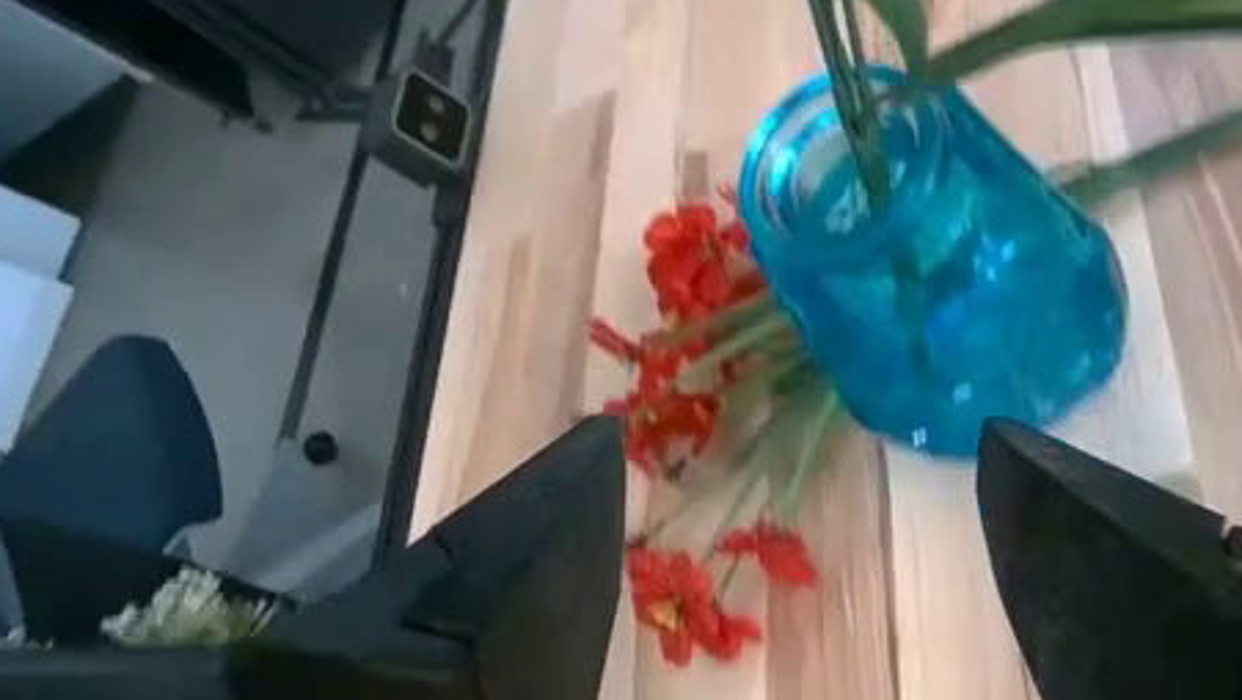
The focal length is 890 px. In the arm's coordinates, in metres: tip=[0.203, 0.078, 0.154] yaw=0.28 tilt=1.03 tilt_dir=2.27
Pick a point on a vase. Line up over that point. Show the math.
Vase: at (937, 271)
Spot straight below the gripper: (1134, 645)
Error right in the picture ≈ -0.003 m
Error up in the picture ≈ 0.060 m
Picture right, in the arm's axes = (cos(yaw), sin(yaw)) = (cos(0.28), sin(0.28)) = (0.961, 0.276)
Picture up, in the arm's axes = (-sin(yaw), cos(yaw)) = (-0.276, 0.961)
Move = error right × picture right + error up × picture up = -0.003 × (0.961, 0.276) + 0.060 × (-0.276, 0.961) = (-0.019, 0.057) m
New position = tip + move = (0.203, 0.078) + (-0.019, 0.057) = (0.184, 0.135) m
Distance to move = √((-0.019)² + 0.057²) = 0.060 m
Lined up to begin with (within 0.02 m)? 0.060 ≥ 0.02, so no
